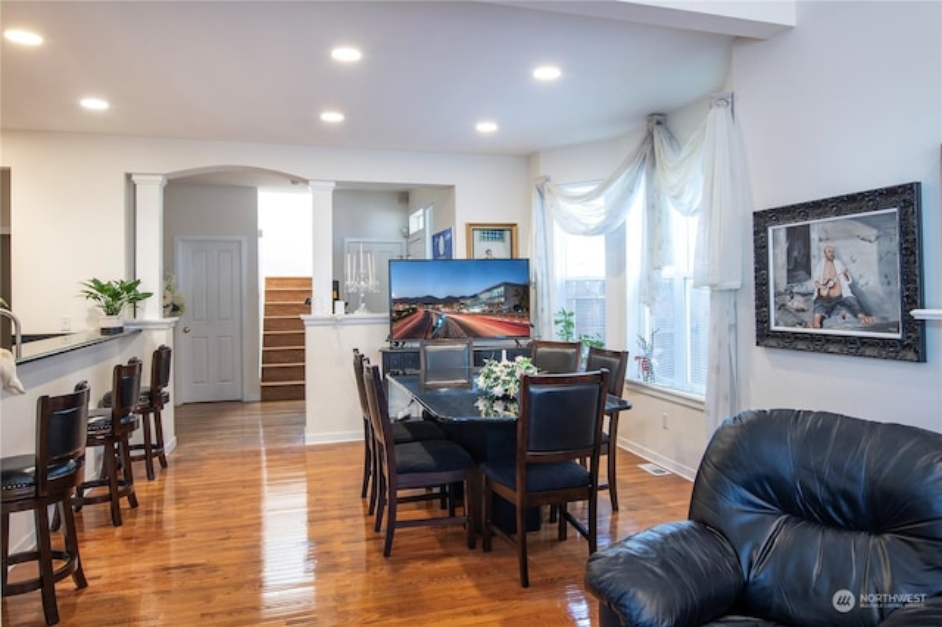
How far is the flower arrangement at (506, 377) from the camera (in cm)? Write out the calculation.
Opposite edges: (478, 373), (537, 372)
True size ~ 35.1 cm
Apparent size = sqrt((537 - 478)**2 + (373 - 372)**2) = 59 px
Focal length ~ 580 px
Distance = focal length * true size / apparent size = 580 * 35.1 / 59 = 345.1 cm
